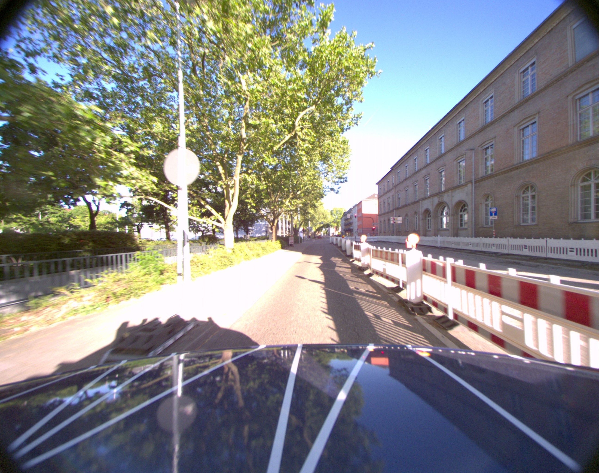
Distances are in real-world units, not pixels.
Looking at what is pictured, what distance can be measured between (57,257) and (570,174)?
2677 centimetres

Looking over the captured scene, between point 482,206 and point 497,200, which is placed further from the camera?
point 482,206

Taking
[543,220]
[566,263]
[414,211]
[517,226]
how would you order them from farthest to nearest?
[414,211]
[517,226]
[543,220]
[566,263]

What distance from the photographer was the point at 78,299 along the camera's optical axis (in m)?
5.49

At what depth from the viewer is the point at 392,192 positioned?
40.9 metres

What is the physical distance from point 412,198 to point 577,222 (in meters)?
20.7

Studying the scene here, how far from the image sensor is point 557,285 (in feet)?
21.7

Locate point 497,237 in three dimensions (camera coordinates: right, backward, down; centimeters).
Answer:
(1521, -1629, -11)

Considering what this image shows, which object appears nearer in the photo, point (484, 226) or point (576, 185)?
point (576, 185)

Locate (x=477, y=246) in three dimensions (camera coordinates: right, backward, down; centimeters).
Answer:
(1316, -1569, 59)

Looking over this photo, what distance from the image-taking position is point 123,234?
12271 mm

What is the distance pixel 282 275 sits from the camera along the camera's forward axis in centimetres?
926

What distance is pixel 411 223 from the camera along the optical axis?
1263 inches

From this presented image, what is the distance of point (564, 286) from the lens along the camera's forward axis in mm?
6474

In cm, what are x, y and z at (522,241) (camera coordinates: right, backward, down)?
(1270, -1205, 12)

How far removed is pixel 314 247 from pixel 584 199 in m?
20.9

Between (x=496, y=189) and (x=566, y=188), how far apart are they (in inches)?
187

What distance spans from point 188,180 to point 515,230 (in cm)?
2037

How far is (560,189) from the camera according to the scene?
1195 cm

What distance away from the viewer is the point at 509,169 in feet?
49.2

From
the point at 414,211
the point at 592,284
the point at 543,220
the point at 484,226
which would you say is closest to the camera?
the point at 592,284

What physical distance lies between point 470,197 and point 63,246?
94.0 ft

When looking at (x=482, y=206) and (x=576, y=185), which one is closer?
(x=576, y=185)
